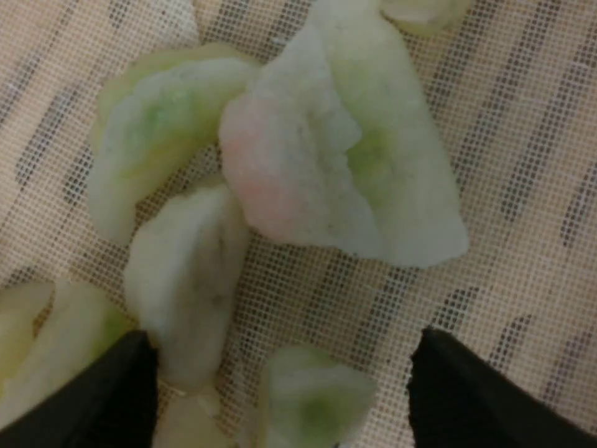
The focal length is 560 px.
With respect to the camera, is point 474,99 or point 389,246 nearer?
point 389,246

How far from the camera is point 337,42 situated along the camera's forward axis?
0.115 metres

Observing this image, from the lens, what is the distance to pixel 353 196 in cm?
11.0

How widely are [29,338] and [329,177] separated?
0.259 ft

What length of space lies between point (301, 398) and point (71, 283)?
64mm

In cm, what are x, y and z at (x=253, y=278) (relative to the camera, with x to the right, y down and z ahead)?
(-1.1, 1.3, 13.5)

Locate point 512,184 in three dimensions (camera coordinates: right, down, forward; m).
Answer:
(0.051, -0.009, 0.138)

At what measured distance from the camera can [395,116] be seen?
11.1 centimetres

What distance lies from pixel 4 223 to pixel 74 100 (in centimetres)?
3.6

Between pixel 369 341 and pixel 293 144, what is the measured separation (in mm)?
53

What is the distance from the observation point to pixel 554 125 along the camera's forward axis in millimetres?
139

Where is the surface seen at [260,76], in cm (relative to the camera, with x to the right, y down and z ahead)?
(-0.8, -3.1, 11.8)

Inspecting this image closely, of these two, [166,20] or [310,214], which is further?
[166,20]

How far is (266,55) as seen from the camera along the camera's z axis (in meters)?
0.140

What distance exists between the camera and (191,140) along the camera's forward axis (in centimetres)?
12.2

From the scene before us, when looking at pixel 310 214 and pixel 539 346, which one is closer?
pixel 310 214

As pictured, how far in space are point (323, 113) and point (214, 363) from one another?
0.060 meters

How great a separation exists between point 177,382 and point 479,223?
7.9 cm

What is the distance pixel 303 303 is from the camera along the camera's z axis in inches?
5.32

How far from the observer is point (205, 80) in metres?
0.115

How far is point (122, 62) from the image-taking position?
0.461 feet
